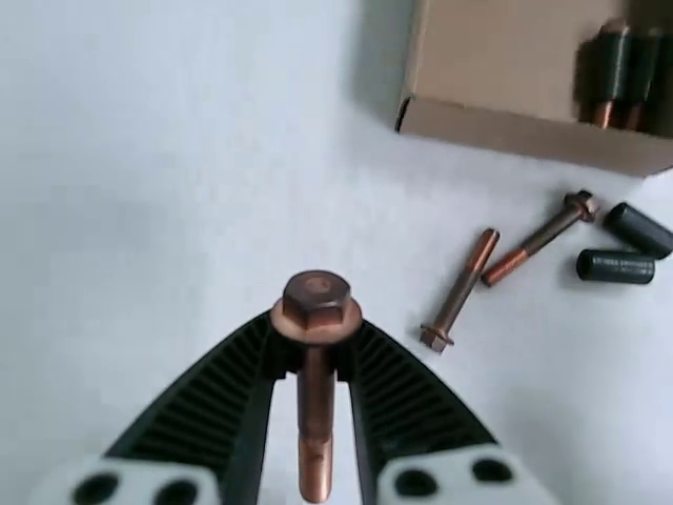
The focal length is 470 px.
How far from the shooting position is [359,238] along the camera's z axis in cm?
27.4

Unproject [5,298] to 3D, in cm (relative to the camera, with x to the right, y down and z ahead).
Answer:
(-19.3, 2.7, 27.7)

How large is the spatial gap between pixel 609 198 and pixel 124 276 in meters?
0.28

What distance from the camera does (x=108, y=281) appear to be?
276mm

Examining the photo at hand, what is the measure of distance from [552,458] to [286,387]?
0.15 m

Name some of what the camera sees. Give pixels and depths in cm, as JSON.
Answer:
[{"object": "copper bolt", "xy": [313, 422], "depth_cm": 13.1}]

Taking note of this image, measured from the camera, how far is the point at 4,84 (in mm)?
286

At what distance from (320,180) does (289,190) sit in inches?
0.74

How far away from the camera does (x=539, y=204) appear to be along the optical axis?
0.894 feet

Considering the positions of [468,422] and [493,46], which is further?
[493,46]

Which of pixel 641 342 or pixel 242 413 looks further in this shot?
pixel 641 342

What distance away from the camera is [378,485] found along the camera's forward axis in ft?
0.25

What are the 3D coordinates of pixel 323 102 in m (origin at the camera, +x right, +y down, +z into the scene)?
(-0.008, -0.088, 0.280)

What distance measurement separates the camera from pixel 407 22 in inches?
11.16

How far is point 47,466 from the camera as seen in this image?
26.2 cm

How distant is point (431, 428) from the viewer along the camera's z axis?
0.288 ft

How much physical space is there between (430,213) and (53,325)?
227 mm

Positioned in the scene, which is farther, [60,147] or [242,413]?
[60,147]
